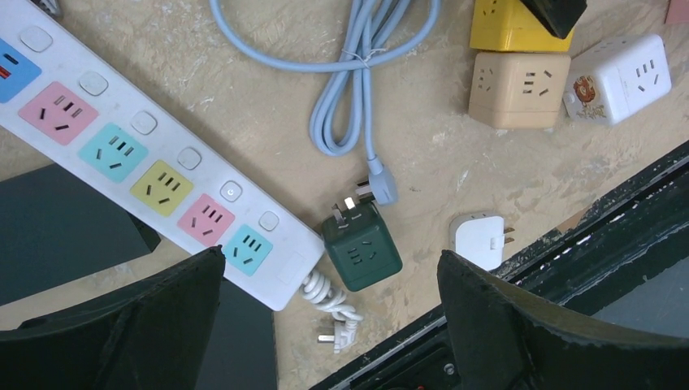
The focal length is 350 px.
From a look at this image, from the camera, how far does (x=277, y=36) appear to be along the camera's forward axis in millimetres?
291

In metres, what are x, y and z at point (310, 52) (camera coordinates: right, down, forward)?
(-0.034, -0.125, 0.298)

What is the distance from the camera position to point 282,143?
1.053ft

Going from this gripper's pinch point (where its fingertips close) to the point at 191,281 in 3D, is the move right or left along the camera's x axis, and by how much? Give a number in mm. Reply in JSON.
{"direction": "left", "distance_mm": 44}

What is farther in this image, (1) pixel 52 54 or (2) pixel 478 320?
(1) pixel 52 54

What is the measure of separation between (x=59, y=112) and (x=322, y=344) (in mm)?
329

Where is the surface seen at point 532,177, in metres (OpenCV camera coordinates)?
(0.194, -0.022, 0.368)

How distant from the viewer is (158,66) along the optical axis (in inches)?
11.26

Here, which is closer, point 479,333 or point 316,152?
point 479,333

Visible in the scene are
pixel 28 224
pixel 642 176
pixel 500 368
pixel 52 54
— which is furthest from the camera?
pixel 642 176

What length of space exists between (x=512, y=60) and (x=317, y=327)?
1.068 feet

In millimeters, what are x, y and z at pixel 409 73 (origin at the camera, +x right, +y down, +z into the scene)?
(54, -113, 316)

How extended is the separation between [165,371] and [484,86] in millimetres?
286

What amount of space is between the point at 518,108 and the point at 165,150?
0.920ft

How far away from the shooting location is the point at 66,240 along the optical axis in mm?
300

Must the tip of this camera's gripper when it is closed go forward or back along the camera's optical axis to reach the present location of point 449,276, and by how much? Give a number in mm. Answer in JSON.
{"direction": "back", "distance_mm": 20}

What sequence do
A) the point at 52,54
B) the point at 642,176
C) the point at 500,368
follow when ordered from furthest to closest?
the point at 642,176, the point at 52,54, the point at 500,368

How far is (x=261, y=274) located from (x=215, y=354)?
0.128 m

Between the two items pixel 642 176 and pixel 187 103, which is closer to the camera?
pixel 187 103

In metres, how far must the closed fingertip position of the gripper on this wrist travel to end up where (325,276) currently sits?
0.209

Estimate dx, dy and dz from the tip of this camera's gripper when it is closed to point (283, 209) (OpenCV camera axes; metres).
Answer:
(-0.052, -0.014, 0.168)

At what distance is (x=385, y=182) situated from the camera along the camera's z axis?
1.020 ft

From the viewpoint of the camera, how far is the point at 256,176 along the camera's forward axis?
1.077 feet

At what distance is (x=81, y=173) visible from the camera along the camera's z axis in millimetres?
251

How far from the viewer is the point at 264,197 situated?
30.8cm

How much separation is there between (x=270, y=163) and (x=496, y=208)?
0.791 feet

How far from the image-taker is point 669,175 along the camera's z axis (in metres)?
0.401
